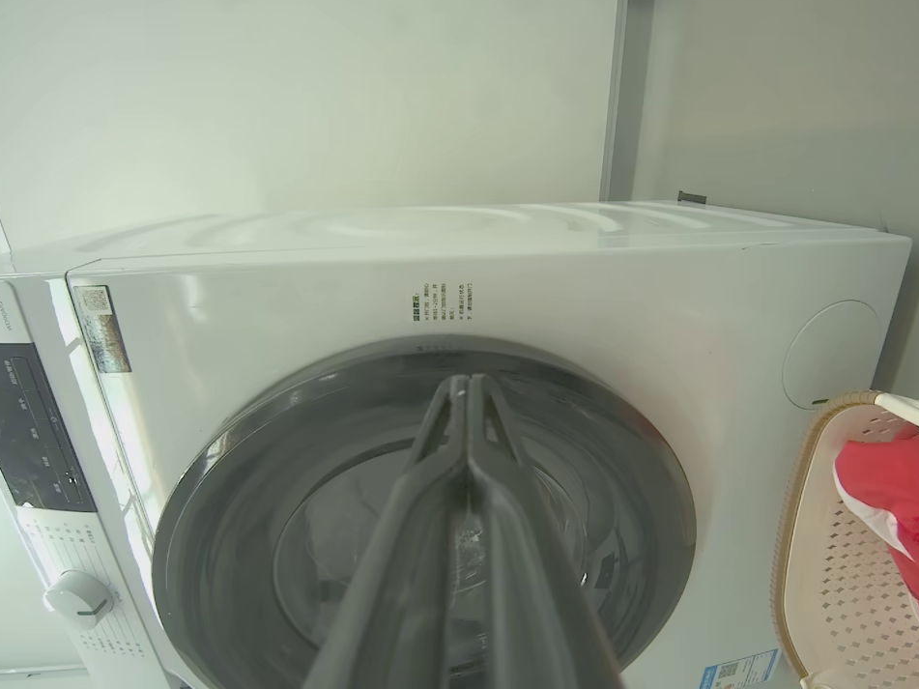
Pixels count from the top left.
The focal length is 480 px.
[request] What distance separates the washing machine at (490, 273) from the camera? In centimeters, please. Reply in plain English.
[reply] Looking through the camera, the washing machine at (490, 273) is about 38.9 centimeters away.
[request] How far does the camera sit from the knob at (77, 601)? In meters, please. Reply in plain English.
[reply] The range from the camera to the knob at (77, 601) is 0.464 meters.
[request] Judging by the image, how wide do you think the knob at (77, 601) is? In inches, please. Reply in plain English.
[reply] Edge to edge, the knob at (77, 601) spans 2.4 inches.
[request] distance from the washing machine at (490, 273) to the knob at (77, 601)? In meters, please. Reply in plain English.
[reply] The segment joining the washing machine at (490, 273) and the knob at (77, 601) has a length of 0.530 meters.
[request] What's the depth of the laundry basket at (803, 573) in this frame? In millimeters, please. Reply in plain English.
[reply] The laundry basket at (803, 573) appears at a camera distance of 461 millimeters.
